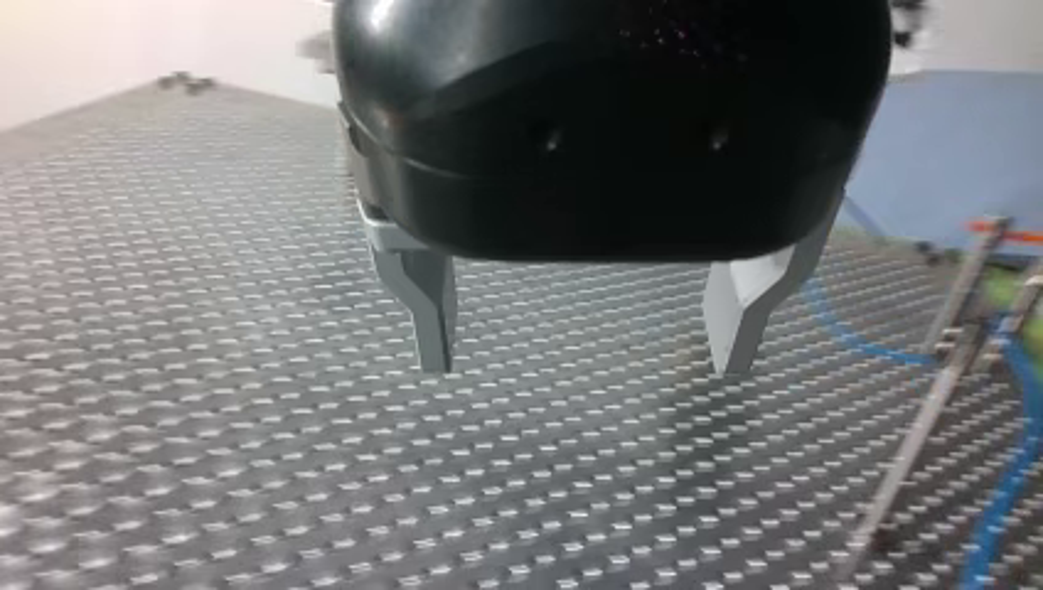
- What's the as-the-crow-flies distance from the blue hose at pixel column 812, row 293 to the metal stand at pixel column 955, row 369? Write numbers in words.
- Twenty-nine centimetres.
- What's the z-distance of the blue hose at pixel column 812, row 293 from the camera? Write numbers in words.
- Fifty-nine centimetres.
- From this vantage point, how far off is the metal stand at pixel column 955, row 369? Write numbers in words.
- Thirty-one centimetres.
